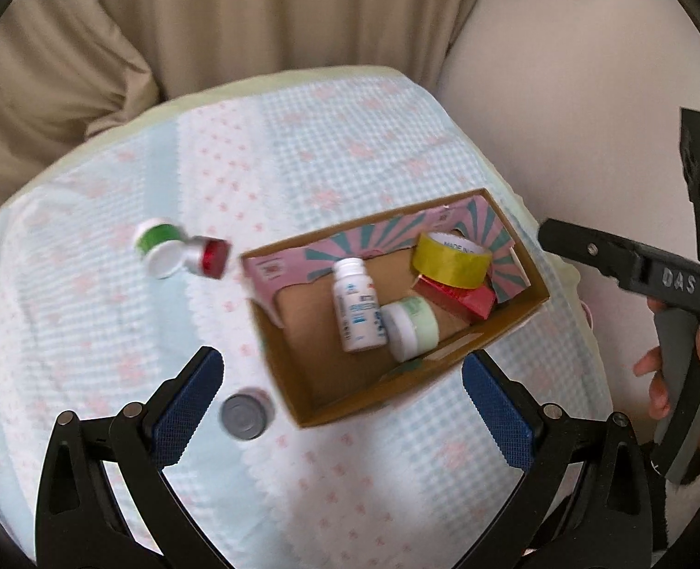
measured depth of the surface at (165, 115):
47.1 cm
nearest to cam (the surface at (297, 125)|the surface at (173, 435)):
The surface at (173, 435)
camera range to the surface at (412, 437):
26.8 cm
the surface at (493, 477) depth:
25.0 cm
sensor-to-surface at (380, 52) distance:
63.1 cm
depth reading for the surface at (427, 185):
45.4 cm
